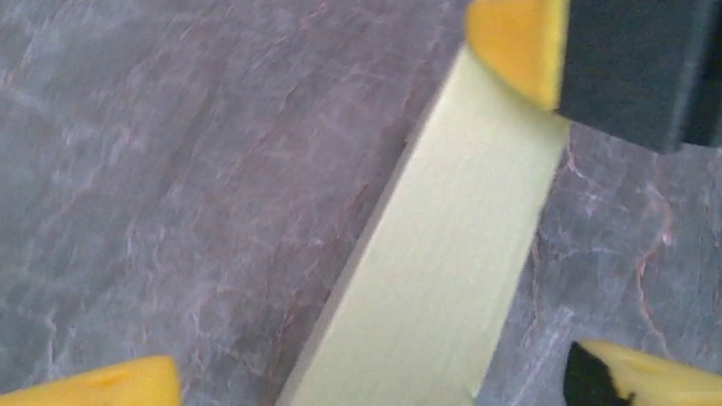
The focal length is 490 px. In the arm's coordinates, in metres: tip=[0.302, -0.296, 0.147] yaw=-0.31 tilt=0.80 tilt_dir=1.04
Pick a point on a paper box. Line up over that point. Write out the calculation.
Paper box: pixel (431, 297)
Going straight down, the gripper lands at: (342, 362)
Gap right in the picture ≈ 0.024 m
Gap up in the picture ≈ 0.017 m
Picture right, in the arm's axes = (cos(yaw), sin(yaw)) = (cos(-0.31), sin(-0.31)) = (0.952, -0.305)
Picture up, in the arm's axes = (-sin(yaw), cos(yaw)) = (0.305, 0.952)
Move = gap right × picture right + gap up × picture up = 0.024 × (0.952, -0.305) + 0.017 × (0.305, 0.952) = (0.028, 0.009) m
Goal = tip + move = (0.302, -0.296) + (0.028, 0.009) = (0.330, -0.287) m
Length of the move = √(0.028² + 0.009²) = 0.029 m
Lined up before moving (within 0.02 m)? 0.029 ≥ 0.02, so no
